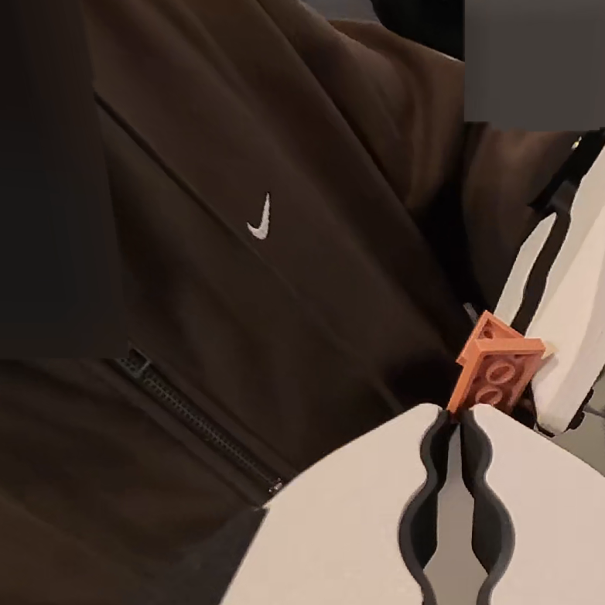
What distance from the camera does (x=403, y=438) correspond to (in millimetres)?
110

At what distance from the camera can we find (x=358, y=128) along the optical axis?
39.3 cm

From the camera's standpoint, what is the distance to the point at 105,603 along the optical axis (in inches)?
9.36

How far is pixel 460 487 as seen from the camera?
296mm

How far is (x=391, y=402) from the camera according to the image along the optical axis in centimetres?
33.0

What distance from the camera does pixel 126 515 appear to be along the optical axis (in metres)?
0.26
